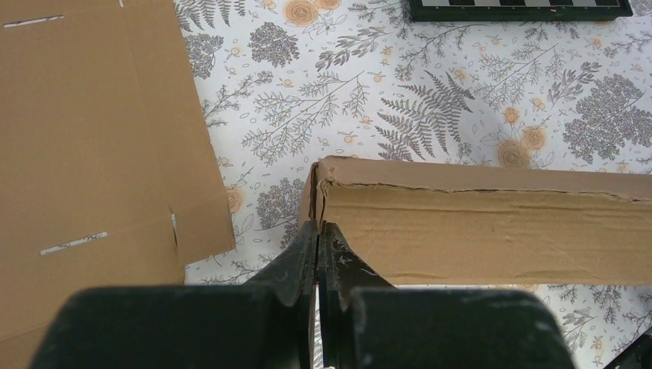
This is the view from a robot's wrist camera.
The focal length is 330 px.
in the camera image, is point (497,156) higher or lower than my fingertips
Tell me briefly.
In the camera image, point (497,156) appears higher than the fingertips.
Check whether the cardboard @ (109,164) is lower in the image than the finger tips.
No.
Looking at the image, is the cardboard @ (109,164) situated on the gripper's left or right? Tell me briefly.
Left, as far as I can tell.
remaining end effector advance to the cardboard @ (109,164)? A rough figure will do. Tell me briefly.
Roughly 15 cm.
